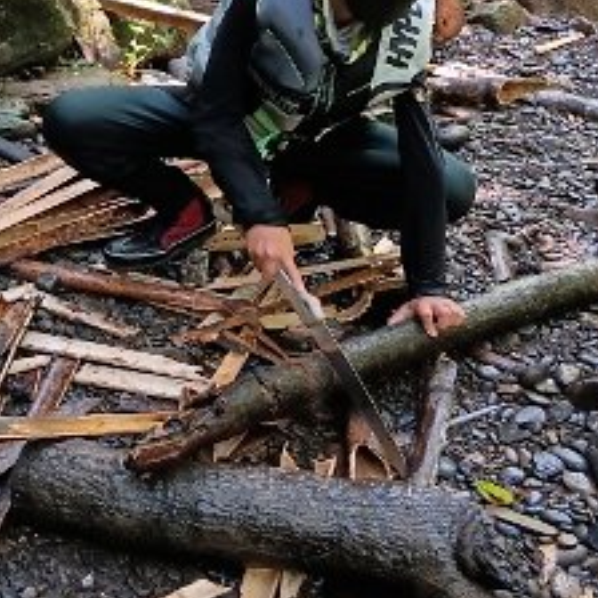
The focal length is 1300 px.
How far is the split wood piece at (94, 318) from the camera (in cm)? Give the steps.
Edges: (38, 296), (136, 336)
True span: about 34.3 cm
Span in pixels = sqrt((136 - 38)^2 + (336 - 296)^2) = 106 px
Distance = focal length * true span / span in pixels = 1300 * 34.3 / 106 = 420.7 cm
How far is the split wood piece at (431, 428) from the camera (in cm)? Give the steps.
Edges: (444, 353), (425, 486)
True span: about 38.6 cm
Span in pixels = sqrt((444 - 425)^2 + (486 - 353)^2) = 134 px
Distance = focal length * true span / span in pixels = 1300 * 38.6 / 134 = 374.5 cm
